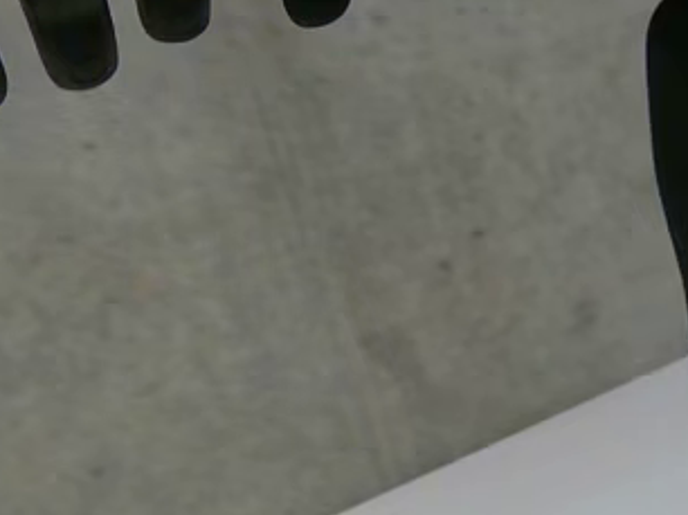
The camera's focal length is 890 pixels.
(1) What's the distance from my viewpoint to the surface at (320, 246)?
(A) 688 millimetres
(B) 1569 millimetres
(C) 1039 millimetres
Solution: (A)
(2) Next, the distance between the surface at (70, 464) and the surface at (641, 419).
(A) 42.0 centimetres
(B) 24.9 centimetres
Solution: (A)
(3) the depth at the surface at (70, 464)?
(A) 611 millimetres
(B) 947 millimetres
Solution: (A)
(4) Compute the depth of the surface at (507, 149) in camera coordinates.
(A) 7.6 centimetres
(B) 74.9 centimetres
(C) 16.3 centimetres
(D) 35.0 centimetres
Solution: (B)
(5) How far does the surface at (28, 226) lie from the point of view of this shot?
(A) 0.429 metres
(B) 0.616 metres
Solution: (B)
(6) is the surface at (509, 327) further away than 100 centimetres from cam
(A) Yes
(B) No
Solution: (B)
